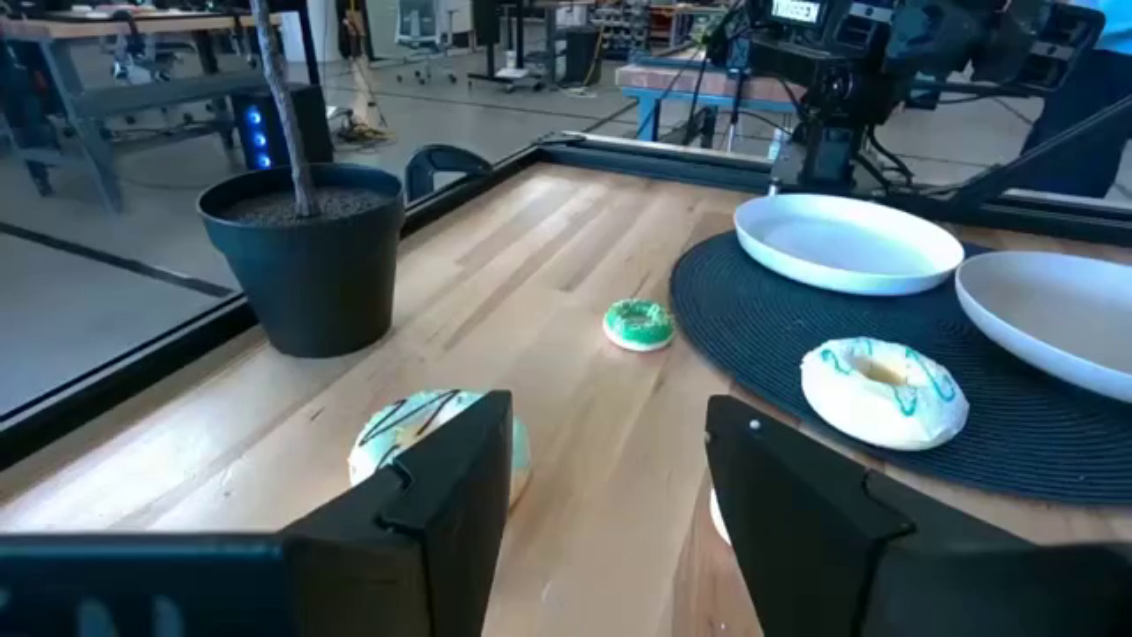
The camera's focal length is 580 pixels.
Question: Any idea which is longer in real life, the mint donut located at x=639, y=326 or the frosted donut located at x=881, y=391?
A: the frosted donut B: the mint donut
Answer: A: the frosted donut

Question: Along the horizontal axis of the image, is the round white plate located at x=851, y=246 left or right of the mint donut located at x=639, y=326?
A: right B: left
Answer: A: right

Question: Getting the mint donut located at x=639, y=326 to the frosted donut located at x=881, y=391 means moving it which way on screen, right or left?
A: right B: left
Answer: A: right

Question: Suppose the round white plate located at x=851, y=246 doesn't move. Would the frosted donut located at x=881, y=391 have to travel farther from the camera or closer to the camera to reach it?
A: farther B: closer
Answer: A: farther

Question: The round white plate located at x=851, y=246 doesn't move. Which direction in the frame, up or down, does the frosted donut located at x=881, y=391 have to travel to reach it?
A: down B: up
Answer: B: up

